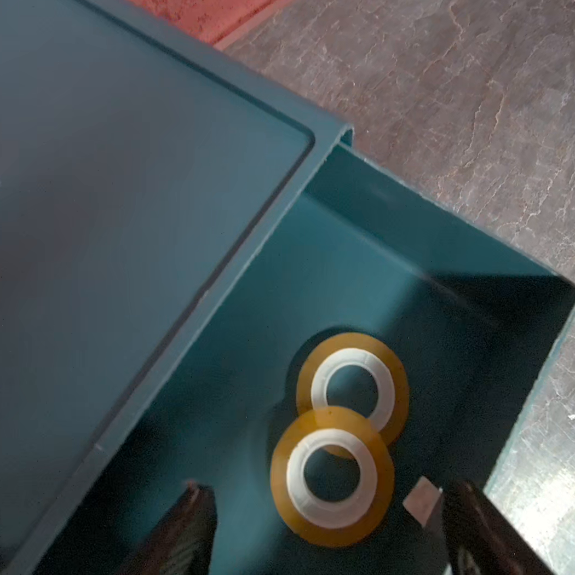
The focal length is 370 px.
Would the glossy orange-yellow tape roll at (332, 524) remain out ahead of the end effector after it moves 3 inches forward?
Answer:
no
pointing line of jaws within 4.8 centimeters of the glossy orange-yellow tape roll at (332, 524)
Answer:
no
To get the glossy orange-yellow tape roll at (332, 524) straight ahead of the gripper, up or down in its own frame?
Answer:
down
